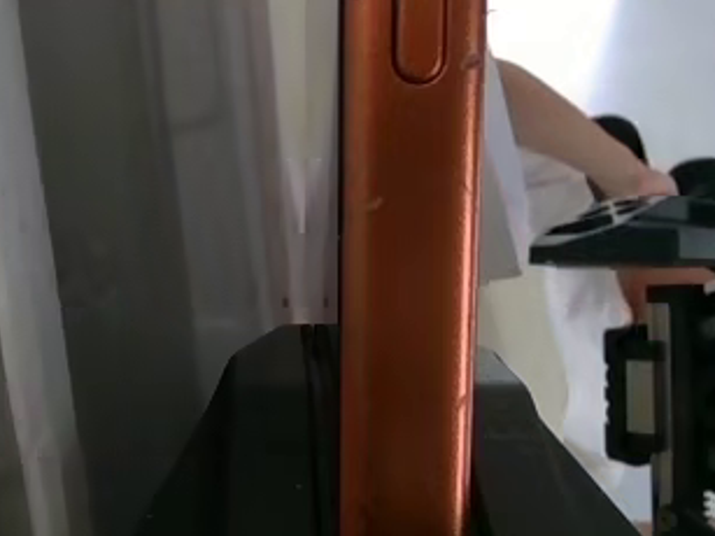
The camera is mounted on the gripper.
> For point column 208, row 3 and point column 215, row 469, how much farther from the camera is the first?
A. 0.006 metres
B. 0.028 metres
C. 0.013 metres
B. 0.028 metres
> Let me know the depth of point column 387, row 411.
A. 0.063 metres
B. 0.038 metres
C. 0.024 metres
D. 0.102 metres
A. 0.063 metres
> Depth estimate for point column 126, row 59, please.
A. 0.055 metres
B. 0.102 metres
B. 0.102 metres
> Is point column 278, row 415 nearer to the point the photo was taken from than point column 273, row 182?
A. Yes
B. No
A. Yes
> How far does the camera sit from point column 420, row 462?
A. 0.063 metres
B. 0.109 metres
A. 0.063 metres
